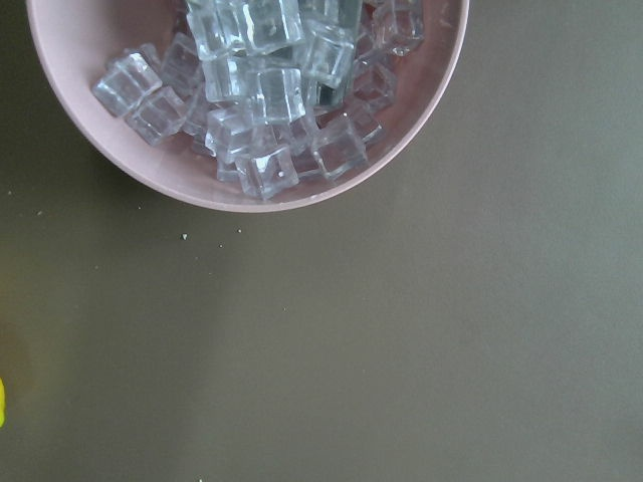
Could you tell me how far apart the spot at [230, 405] and the spot at [99, 191] really are? Answer in mm. Tell me briefly.

I get 169mm.

Checking: how far is the spot at [257, 404] from the spot at [269, 276]? Answer in mm. Tell me briefly.

Around 90mm, point to point.

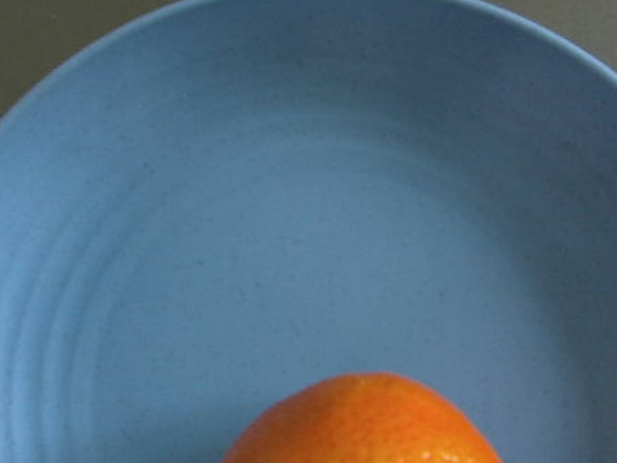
Could you tell me how far apart the spot at [296, 409] and the spot at [382, 307] really are? Answer in mm. Tell me briefly.

I get 59mm.

Checking: how far is the spot at [386, 321] from the spot at [453, 418]? Answer in mm. Tell me briefly.

Around 53mm, point to point.

